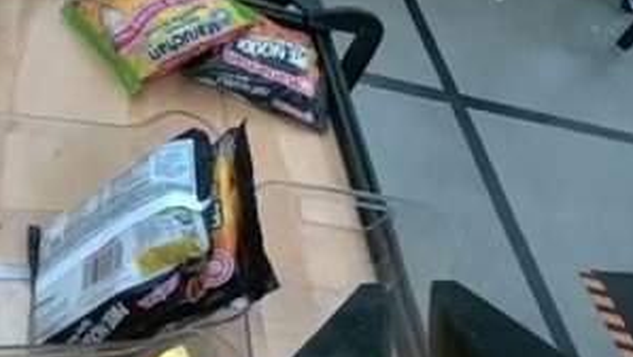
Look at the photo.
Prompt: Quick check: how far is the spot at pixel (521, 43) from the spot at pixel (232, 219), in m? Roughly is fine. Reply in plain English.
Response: The segment joining the spot at pixel (521, 43) and the spot at pixel (232, 219) has a length of 2.8m.

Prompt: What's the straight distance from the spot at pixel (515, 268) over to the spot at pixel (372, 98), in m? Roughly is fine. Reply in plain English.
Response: In the real scene, the spot at pixel (515, 268) and the spot at pixel (372, 98) are separated by 0.7m, point to point.

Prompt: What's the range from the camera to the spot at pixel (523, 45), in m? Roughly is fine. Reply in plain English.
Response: In this image, the depth of the spot at pixel (523, 45) is roughly 2.9m.

